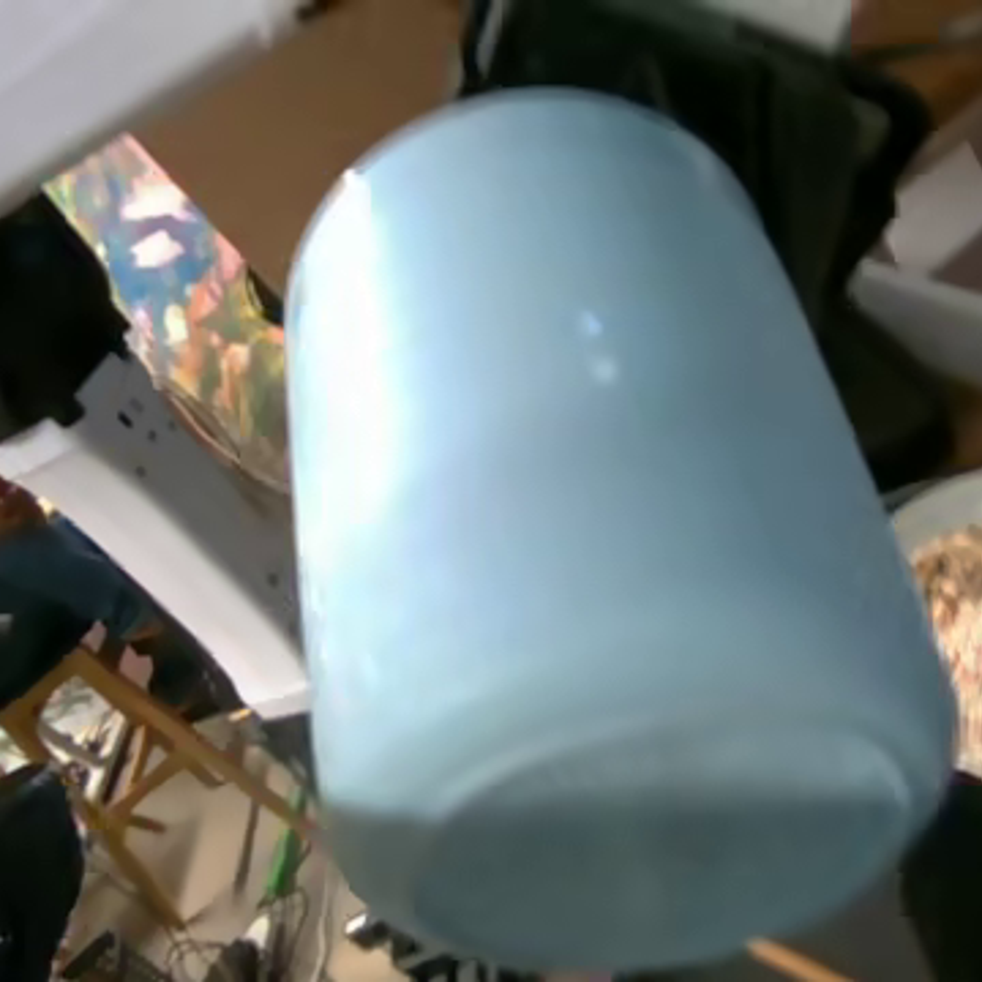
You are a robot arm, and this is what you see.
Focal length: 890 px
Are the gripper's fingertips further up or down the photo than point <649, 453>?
down

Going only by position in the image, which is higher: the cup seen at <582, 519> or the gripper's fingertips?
the cup seen at <582, 519>

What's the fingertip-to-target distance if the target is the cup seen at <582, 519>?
roughly 4.0 centimetres

